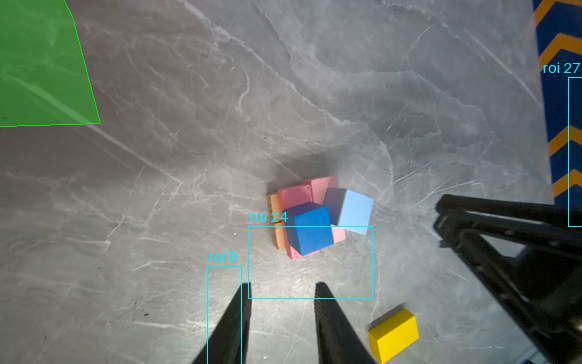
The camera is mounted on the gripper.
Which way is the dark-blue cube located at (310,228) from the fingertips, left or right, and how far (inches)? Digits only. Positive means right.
+0.9
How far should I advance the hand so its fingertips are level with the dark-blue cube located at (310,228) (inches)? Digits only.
2.4
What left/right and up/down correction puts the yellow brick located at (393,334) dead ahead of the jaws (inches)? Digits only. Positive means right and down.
(+5.2, +6.8)
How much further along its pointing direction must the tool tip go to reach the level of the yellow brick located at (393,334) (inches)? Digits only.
3.0
